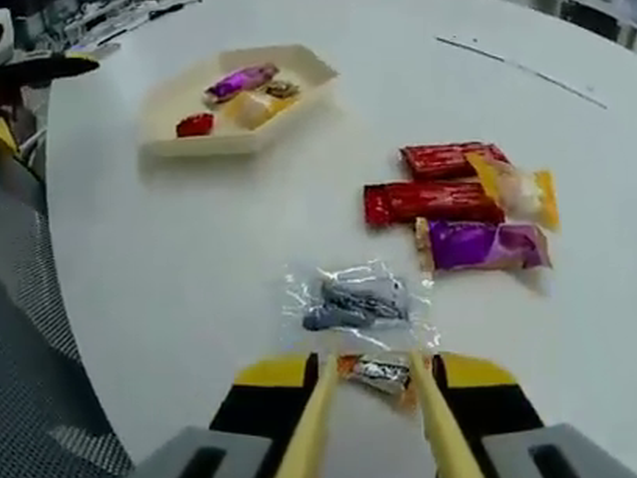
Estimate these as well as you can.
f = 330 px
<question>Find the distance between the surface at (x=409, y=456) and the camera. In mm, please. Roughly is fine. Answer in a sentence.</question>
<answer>The surface at (x=409, y=456) sits about 122 millimeters away.</answer>
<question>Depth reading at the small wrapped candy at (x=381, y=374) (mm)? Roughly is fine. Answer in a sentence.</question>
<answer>It's about 142 millimeters away.</answer>
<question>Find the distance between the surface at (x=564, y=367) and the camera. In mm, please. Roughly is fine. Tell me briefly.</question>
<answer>Roughly 130 millimeters from the viewpoint.</answer>
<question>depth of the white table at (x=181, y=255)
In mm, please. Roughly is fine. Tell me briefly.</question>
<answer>Maybe 211 millimeters.</answer>
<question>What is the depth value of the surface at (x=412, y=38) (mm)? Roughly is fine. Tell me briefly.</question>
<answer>432 millimeters from the camera.</answer>
